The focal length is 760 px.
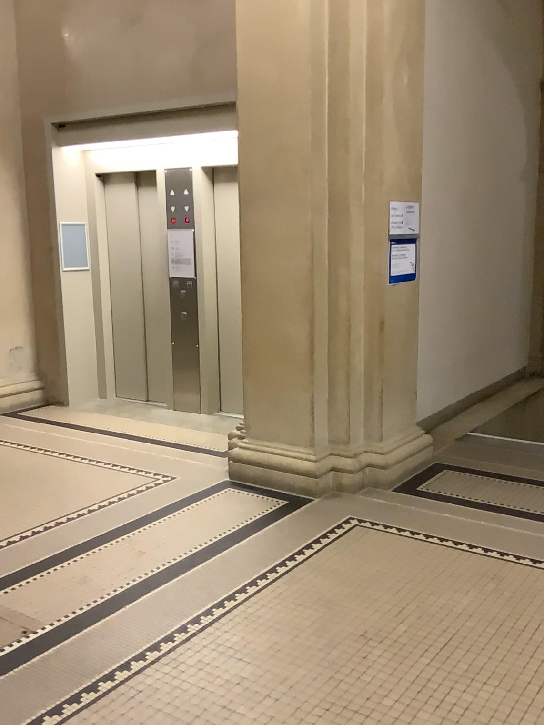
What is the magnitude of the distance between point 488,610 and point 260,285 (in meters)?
2.46

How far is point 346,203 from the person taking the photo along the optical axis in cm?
469

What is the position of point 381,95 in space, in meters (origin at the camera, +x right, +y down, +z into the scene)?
(0.67, -1.64, 4.64)

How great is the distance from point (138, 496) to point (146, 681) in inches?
79.8

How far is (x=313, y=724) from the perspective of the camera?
2511 mm

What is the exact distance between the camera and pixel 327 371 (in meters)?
4.80

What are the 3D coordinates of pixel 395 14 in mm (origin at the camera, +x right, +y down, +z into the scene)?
(763, -2146, 4645)

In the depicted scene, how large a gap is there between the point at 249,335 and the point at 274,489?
3.29 feet

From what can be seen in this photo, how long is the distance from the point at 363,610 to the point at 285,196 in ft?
8.24

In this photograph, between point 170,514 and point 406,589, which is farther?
point 170,514

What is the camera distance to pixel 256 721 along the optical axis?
99.9 inches

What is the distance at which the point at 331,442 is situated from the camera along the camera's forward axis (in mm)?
4862

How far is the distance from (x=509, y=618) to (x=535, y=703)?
0.59 meters

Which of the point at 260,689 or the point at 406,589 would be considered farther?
the point at 406,589

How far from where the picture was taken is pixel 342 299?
478 centimetres

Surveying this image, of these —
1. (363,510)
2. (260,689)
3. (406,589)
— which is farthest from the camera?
(363,510)

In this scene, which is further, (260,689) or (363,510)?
(363,510)

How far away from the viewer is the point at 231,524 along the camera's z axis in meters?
4.28

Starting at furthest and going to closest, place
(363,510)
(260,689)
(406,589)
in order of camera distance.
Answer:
(363,510)
(406,589)
(260,689)

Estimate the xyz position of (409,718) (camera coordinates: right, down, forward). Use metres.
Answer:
(0.46, 1.19, 2.53)

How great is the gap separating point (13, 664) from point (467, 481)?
2.99 meters

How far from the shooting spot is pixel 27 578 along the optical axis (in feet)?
11.9

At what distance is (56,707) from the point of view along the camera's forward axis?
2640mm
